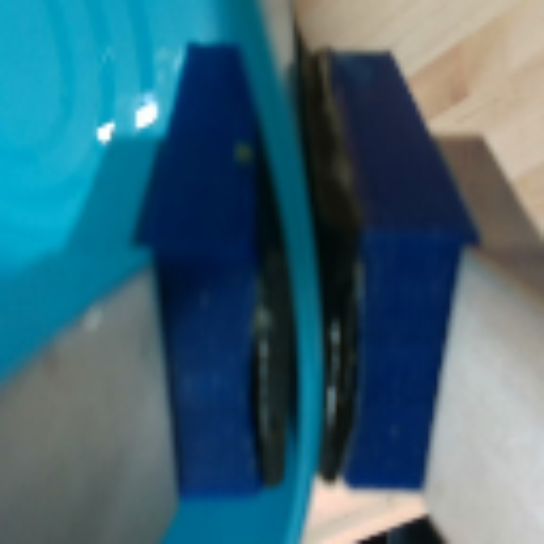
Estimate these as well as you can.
- the surface at (461,70) distance from lens (cm): 40.0
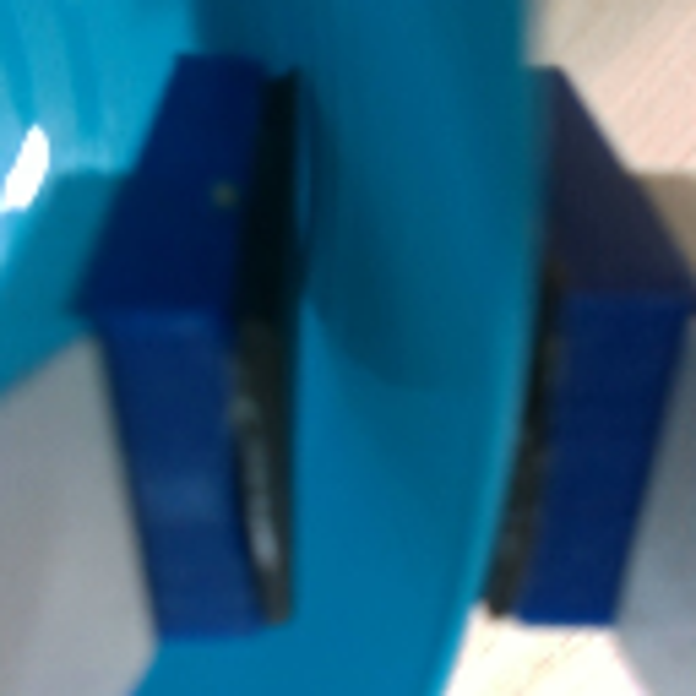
- the surface at (617,73) distance from lens (cm): 17.5
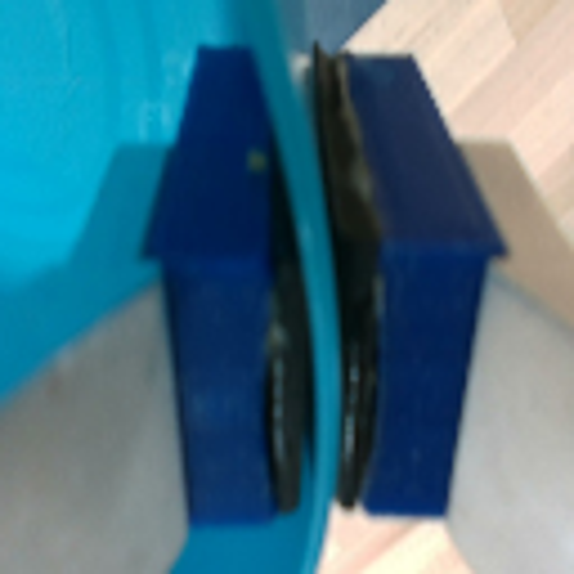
- the surface at (482,118) distance from lens (cm): 34.0
